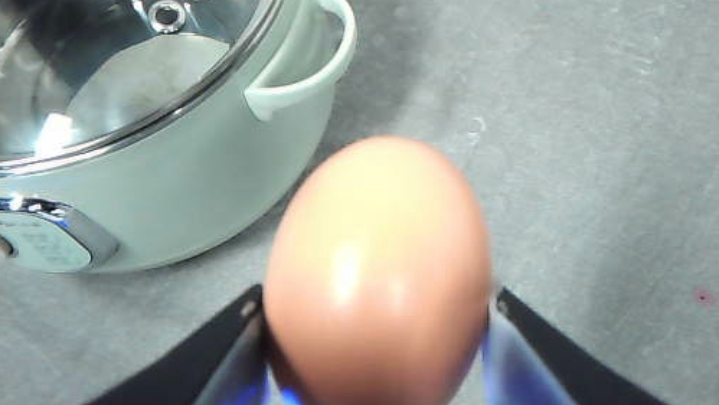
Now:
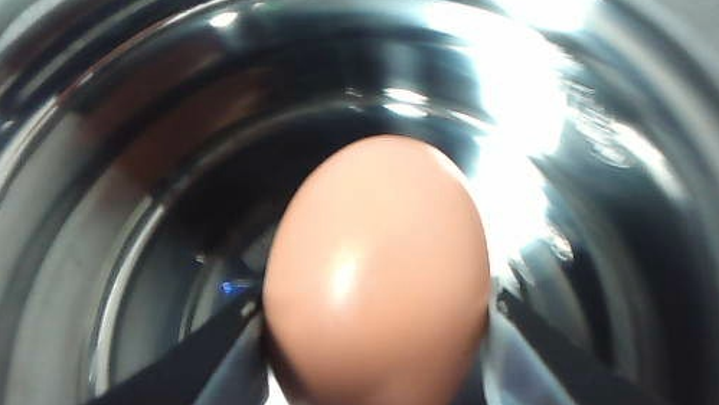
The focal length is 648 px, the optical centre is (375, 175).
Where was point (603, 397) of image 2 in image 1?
on the gripper
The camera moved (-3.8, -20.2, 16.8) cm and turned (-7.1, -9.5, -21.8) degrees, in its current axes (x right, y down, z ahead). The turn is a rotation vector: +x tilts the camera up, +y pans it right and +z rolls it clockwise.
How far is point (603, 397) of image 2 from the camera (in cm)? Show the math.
In image 1: it moves with the camera, so can't triangulate
Estimated depth ≈ 8.8 cm
